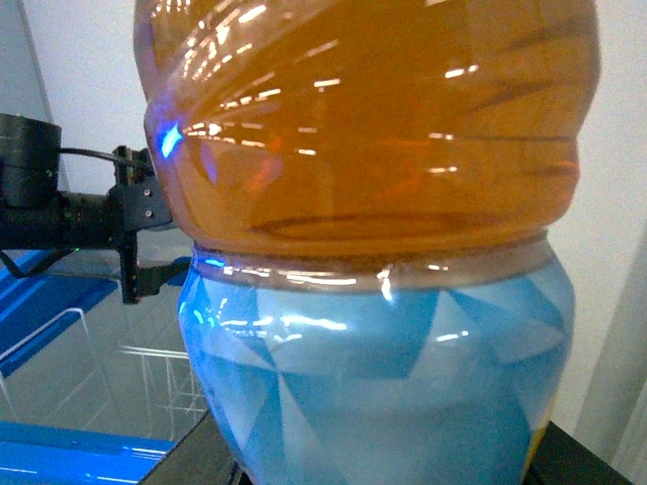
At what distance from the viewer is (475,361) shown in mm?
84

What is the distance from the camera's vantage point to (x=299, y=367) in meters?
0.075

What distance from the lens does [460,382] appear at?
0.071 metres

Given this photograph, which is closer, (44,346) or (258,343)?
(258,343)

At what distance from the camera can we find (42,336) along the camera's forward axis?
52.5cm

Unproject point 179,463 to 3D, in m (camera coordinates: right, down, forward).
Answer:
(-0.023, 0.035, 0.064)

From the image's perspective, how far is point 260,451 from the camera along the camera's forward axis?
2.68 inches

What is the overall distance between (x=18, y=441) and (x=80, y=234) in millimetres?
187

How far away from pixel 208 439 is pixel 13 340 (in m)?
0.566

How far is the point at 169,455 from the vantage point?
0.066 metres

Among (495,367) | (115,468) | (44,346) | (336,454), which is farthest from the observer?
(44,346)

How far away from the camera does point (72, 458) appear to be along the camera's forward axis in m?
0.325

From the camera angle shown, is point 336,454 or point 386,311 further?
point 386,311

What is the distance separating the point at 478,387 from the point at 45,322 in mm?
618

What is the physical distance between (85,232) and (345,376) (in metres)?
0.314

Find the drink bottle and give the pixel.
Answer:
[374, 202]

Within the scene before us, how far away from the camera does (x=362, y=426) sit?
0.066m

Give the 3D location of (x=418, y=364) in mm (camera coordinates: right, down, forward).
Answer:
(18, 22, 75)
